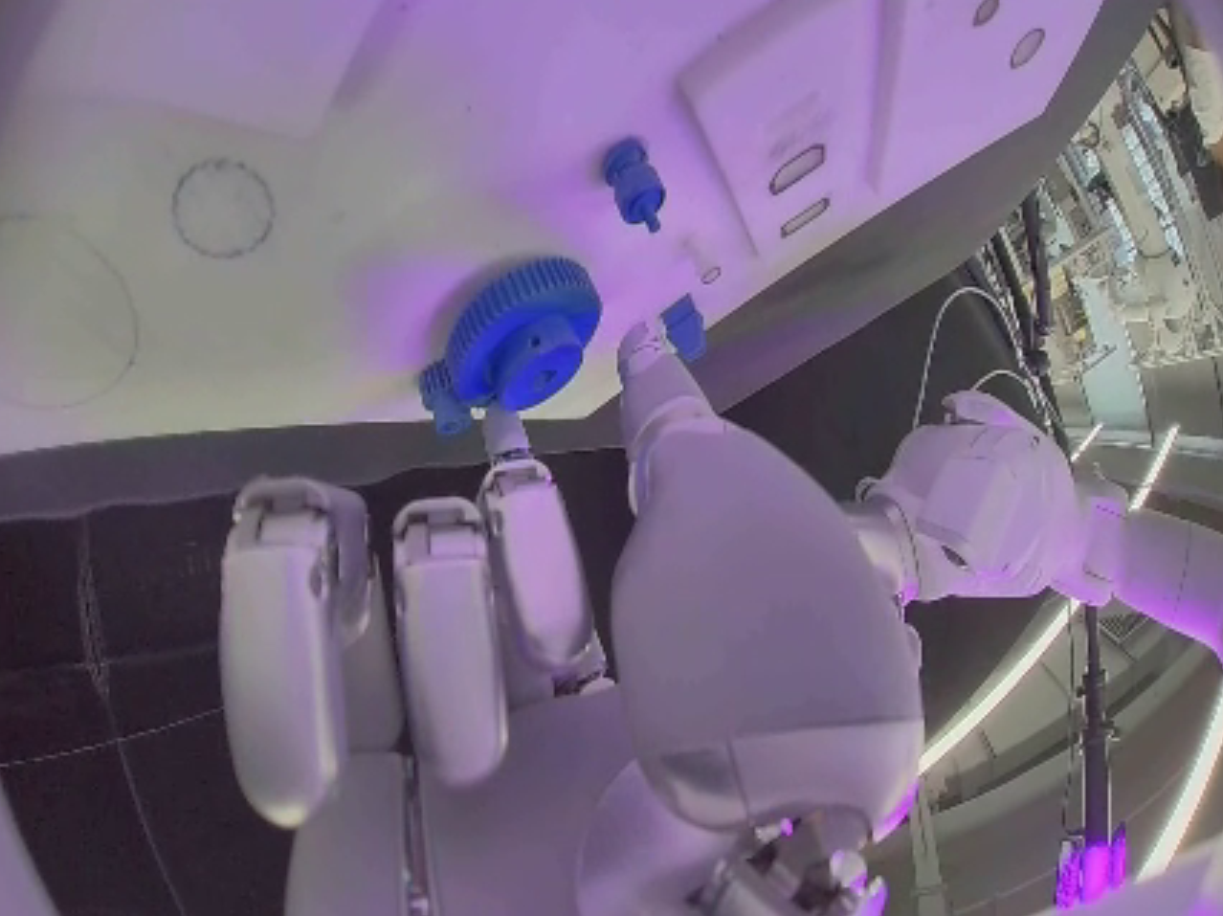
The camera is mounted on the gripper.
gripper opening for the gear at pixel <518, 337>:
42 millimeters
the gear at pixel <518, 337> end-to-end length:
58 millimeters
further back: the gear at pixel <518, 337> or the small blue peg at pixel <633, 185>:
the gear
